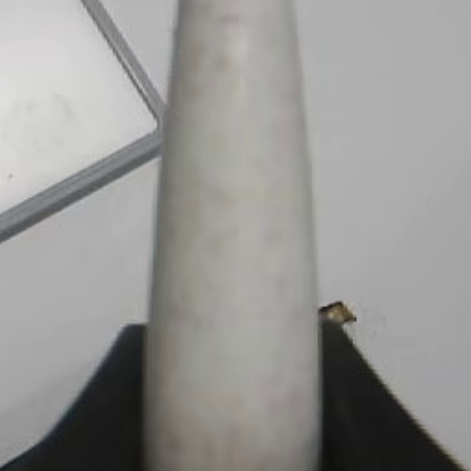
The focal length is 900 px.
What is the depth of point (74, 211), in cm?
41.2
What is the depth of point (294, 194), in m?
0.102
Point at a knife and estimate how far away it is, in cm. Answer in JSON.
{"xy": [231, 115], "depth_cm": 10.2}
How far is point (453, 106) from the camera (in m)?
0.470
